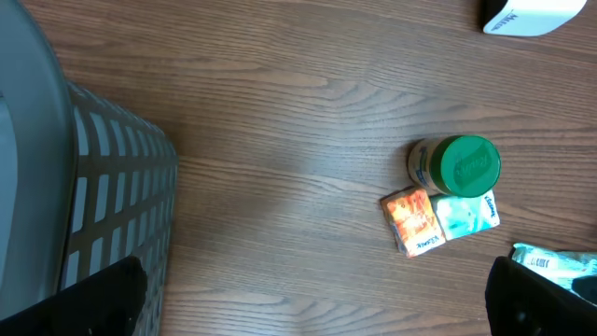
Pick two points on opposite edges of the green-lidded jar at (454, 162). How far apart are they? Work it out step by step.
Actual size ≈ 6.1 cm
Opposite edges: (454, 135), (454, 194)
Size in pixels = 194 - 135 = 59 px
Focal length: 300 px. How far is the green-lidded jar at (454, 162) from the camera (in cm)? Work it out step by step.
Depth = focal length × actual size / size in pixels = 300 × 6.1 / 59 = 31.0 cm
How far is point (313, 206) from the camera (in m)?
0.388
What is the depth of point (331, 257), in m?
0.393
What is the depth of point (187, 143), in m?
0.374
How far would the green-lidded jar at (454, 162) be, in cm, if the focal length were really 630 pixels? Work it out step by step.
Depth = focal length × actual size / size in pixels = 630 × 6.1 / 59 = 65.1 cm
